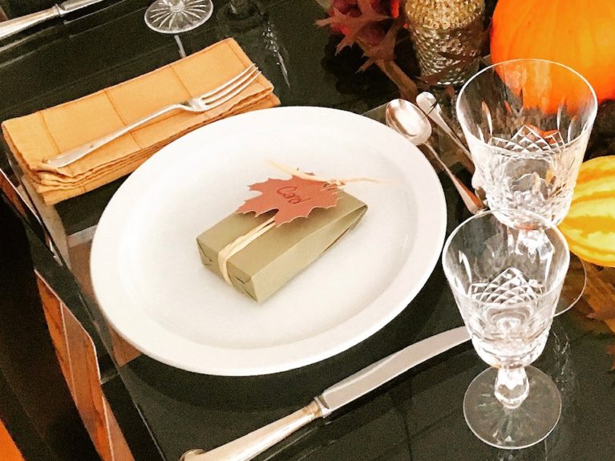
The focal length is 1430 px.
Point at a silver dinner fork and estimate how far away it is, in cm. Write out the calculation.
Location: (183, 105)
Edge pixels: (46, 164), (259, 72)
Size in pixels = √((259 - 46)² + (164 - 72)²) = 232 px
True size ≈ 18.4 cm
Depth = focal length × true size / size in pixels = 1430 × 18.4 / 232 = 113.4 cm
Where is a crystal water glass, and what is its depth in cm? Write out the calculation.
Location: (507, 325)
Edge pixels: (498, 218), (515, 446)
Size in pixels = √((515 - 498)² + (446 - 218)²) = 229 px
True size ≈ 14.6 cm
Depth = focal length × true size / size in pixels = 1430 × 14.6 / 229 = 91.2 cm
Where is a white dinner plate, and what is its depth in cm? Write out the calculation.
Location: (310, 301)
Edge pixels: (94, 289), (443, 195)
Size in pixels = √((443 - 94)² + (289 - 195)²) = 361 px
True size ≈ 25.3 cm
Depth = focal length × true size / size in pixels = 1430 × 25.3 / 361 = 100.2 cm
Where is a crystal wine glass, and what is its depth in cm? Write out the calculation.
Location: (528, 145)
Edge pixels: (513, 61), (560, 313)
Size in pixels = √((560 - 513)² + (313 - 61)²) = 256 px
True size ≈ 17.5 cm
Depth = focal length × true size / size in pixels = 1430 × 17.5 / 256 = 97.8 cm
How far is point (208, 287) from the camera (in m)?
0.98
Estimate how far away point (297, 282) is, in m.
0.98
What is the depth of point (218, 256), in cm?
97.2
